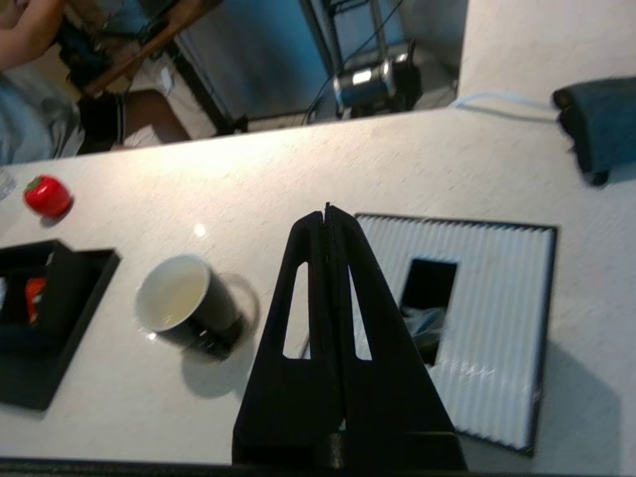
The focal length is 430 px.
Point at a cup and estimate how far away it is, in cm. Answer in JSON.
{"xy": [180, 285], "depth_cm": 46.3}
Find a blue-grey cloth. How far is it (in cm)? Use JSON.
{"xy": [6, 110], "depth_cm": 126.3}
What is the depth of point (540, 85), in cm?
51.8
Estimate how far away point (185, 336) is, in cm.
42.1
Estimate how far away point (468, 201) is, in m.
0.47
